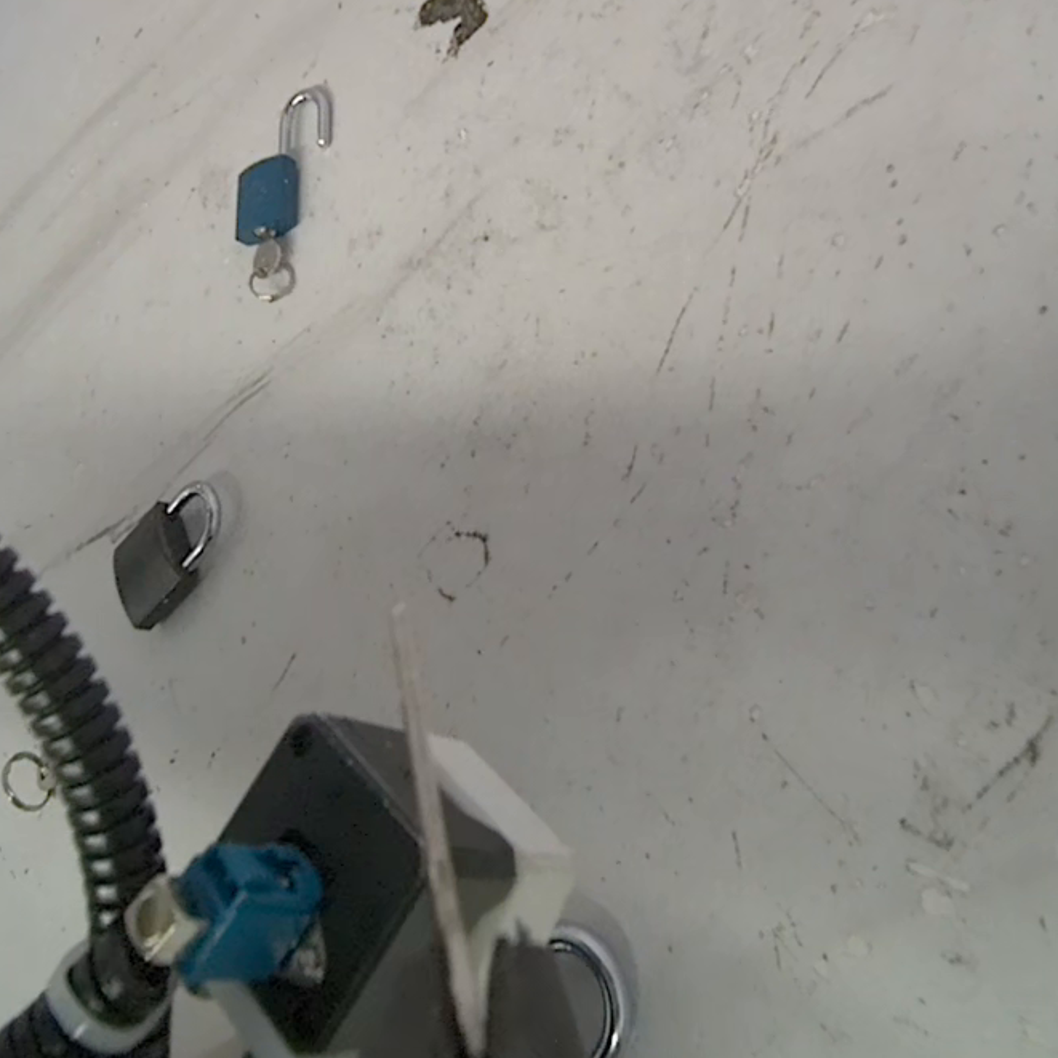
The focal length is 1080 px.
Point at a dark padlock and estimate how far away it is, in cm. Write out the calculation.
Pixel: (160, 559)
Edges: (120, 599), (223, 496)
Span in pixels = sqrt((223 - 120)^2 + (599 - 496)^2) = 146 px
Real span: about 4.9 cm
Distance = focal length * real span / span in pixels = 1080 * 4.9 / 146 = 36.2 cm
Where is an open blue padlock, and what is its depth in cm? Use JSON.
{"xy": [268, 202], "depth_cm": 38.1}
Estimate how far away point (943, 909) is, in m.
0.207
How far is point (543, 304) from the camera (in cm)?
30.3
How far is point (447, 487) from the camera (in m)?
0.310
